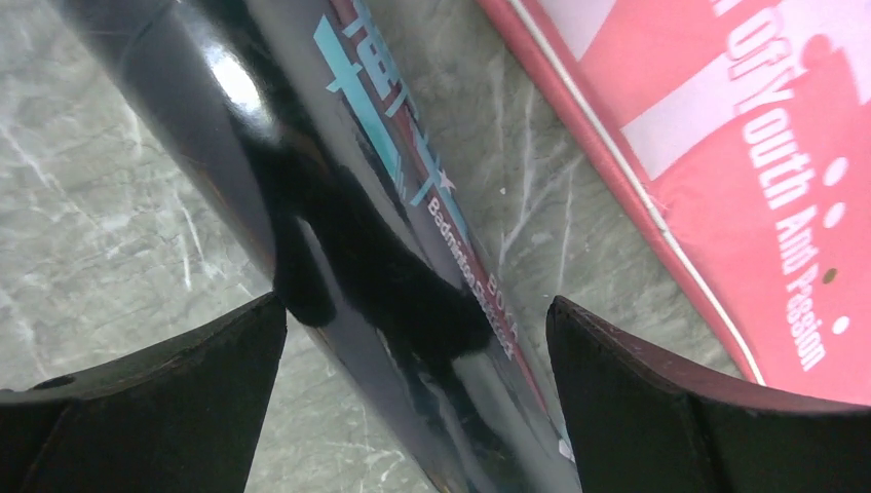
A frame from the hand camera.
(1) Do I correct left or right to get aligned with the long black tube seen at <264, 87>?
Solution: left
